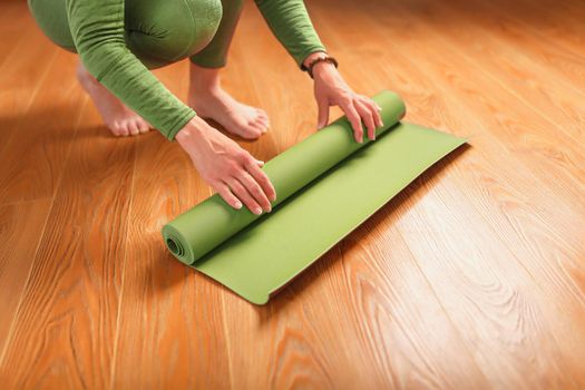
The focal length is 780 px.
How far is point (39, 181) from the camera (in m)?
1.594
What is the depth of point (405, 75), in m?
1.972
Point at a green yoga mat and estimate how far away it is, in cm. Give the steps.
Position in the image: (305, 202)
Edges: (196, 269), (444, 133)
Apparent size = √((444 - 196)² + (269 - 133)²) = 283 px
Physical size ≈ 51.0 cm
Depth = focal length · physical size / apparent size = 780 · 51.0 / 283 = 140.6 cm
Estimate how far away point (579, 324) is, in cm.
118.5
